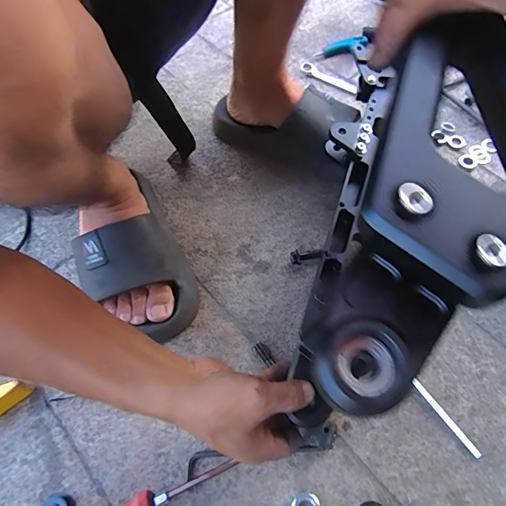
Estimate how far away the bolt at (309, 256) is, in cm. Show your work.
Opposite edges: (290, 255), (323, 254)
True size: about 4.2 cm
Size in the image = sqrt((323 - 290)^2 + (255 - 254)^2) = 33 px
Focal length: about 390 px
Distance = focal length * true size / size in the image = 390 * 4.2 / 33 = 49.6 cm
